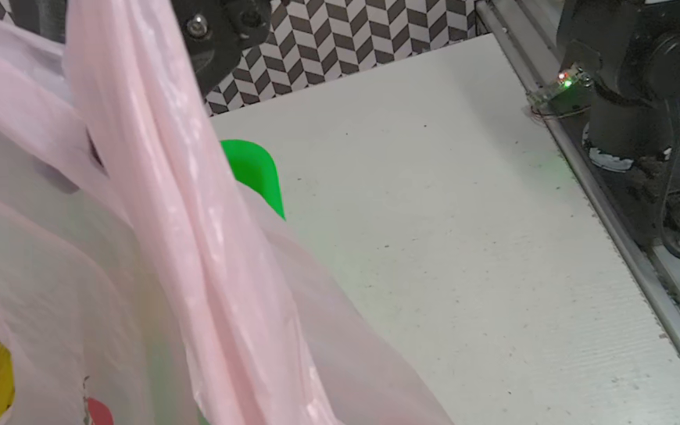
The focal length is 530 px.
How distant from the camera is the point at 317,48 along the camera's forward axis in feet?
2.36

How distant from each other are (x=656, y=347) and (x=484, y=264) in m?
0.12

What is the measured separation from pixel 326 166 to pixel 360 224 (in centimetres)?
9.2

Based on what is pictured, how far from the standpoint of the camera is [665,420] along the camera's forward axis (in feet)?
1.17

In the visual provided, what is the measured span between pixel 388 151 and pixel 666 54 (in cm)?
24.9

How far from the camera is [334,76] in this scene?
0.75 metres

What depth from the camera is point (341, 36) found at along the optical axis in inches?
28.16

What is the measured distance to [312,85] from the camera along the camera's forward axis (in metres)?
0.68

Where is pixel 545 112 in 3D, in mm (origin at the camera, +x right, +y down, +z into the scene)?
(194, -90, 552)

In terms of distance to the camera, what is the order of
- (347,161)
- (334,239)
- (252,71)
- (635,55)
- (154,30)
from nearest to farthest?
(154,30) → (635,55) → (334,239) → (347,161) → (252,71)

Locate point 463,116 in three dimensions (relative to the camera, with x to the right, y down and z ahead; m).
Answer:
(0.126, -0.094, 0.582)

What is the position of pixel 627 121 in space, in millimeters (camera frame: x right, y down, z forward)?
(219, -67, 454)

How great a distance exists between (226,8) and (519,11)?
1.872 ft

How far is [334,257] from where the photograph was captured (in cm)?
49.2

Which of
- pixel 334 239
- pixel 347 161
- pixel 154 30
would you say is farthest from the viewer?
pixel 347 161

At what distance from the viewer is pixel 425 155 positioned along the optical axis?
21.84 inches

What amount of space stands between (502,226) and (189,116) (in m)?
0.43

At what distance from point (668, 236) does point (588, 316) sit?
83 millimetres

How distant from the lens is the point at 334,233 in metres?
0.51

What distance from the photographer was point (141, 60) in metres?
0.08

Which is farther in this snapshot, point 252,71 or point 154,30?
point 252,71

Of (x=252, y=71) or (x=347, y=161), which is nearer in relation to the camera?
(x=347, y=161)
